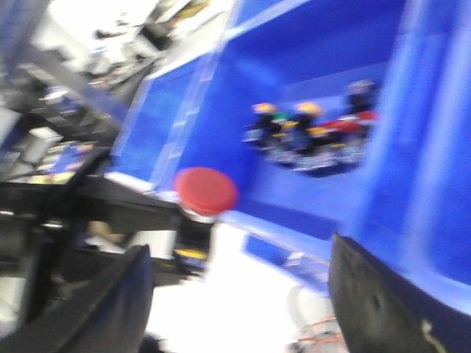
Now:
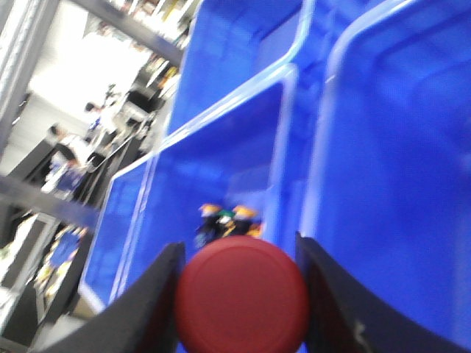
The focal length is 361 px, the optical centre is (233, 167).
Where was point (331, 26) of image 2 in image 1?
out of view
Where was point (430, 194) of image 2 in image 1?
out of view
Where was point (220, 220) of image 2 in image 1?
[274, 121]
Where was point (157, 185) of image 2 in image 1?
[217, 76]
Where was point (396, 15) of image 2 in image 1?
out of view
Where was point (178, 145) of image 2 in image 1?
[252, 32]
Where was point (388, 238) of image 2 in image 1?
out of view
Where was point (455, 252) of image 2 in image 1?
out of view
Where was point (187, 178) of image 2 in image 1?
[245, 76]
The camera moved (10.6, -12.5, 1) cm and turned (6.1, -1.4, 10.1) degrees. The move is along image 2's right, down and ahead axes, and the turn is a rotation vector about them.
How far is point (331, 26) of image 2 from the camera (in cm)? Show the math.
Same point in image 1: out of view, so can't triangulate
Estimated depth ≈ 36.7 cm
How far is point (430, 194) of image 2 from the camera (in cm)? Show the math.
Same point in image 1: out of view, so can't triangulate
Estimated depth ≈ 31.4 cm
